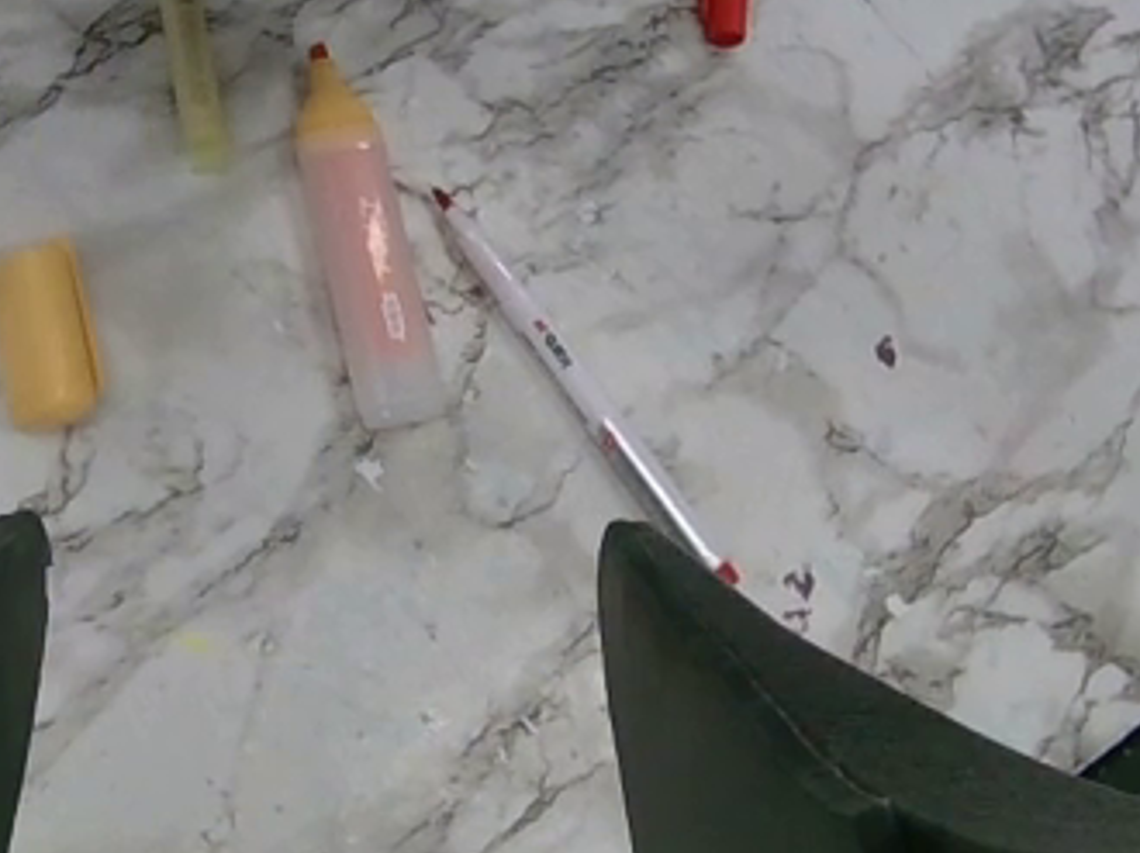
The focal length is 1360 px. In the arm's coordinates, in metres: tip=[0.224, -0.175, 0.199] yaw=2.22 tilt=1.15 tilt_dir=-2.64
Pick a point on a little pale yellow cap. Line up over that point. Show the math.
Little pale yellow cap: pixel (39, 302)
Where the gripper would land: (98, 644)
Error right in the image ≈ -0.020 m
Error up in the image ≈ 0.076 m
Image right, in the arm's axes = (cos(yaw), sin(yaw)) = (cos(2.22), sin(2.22)) = (-0.605, 0.797)
Image up, in the arm's axes = (-sin(yaw), cos(yaw)) = (-0.797, -0.605)
Move = error right * image right + error up * image up = -0.020 * (-0.605, 0.797) + 0.076 * (-0.797, -0.605) = (-0.048, -0.062) m
New position = tip + move = (0.224, -0.175) + (-0.048, -0.062) = (0.176, -0.237) m
Distance to move = sqrt((-0.048)^2 + (-0.062)^2) = 0.078 m
Already lined up (within 0.02 m)? 0.078 >= 0.02, so no
